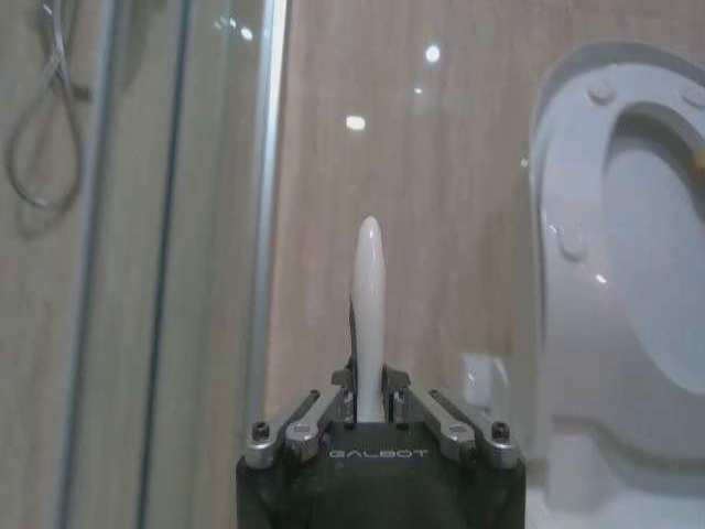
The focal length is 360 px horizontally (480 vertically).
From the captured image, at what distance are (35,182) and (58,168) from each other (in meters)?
0.050

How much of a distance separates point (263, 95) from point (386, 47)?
27.8cm

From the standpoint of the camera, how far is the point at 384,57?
2.553ft

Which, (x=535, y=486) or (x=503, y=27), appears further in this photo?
(x=503, y=27)

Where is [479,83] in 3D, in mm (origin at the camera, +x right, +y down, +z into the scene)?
(278, -314, 780)

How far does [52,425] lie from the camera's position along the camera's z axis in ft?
2.254

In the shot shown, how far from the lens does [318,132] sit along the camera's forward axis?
749 mm

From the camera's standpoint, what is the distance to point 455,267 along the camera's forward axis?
2.343 ft

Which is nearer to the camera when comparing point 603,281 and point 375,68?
point 603,281

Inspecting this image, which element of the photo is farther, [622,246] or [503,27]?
[503,27]

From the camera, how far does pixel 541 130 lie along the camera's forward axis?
19.71 inches

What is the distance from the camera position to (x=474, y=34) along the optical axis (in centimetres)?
79.4

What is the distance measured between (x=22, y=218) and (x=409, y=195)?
30.83 inches

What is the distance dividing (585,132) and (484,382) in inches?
12.44

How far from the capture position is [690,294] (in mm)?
478

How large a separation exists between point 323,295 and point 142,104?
476 mm

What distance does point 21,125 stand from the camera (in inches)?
28.77

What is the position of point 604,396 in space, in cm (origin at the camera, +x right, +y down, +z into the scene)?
(28.6, 10.4, 40.3)

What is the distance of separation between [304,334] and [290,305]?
50 millimetres

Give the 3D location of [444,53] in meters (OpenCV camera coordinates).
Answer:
(0.202, -0.366, 0.786)

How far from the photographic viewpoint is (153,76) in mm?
742
